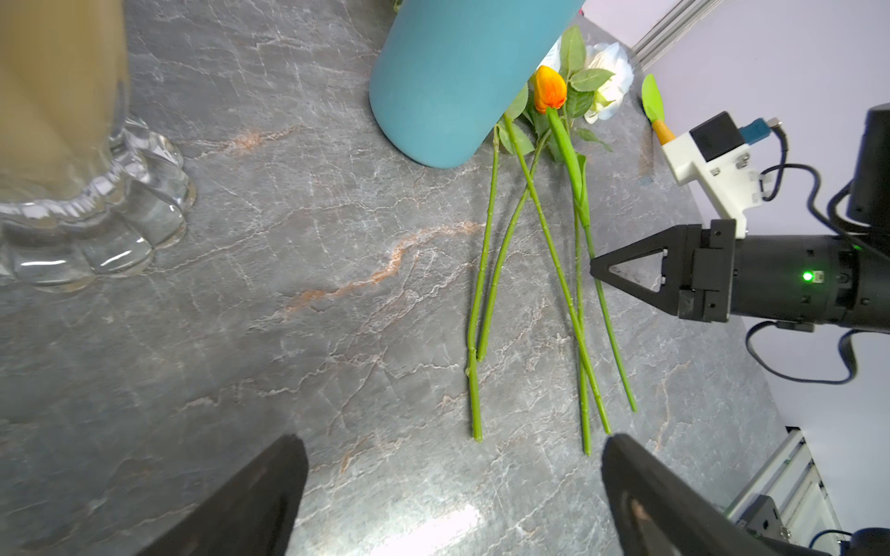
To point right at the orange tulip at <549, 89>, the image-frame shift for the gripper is up.
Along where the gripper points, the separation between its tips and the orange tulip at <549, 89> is 29 cm.
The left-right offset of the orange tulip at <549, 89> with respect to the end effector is 10 cm to the right.
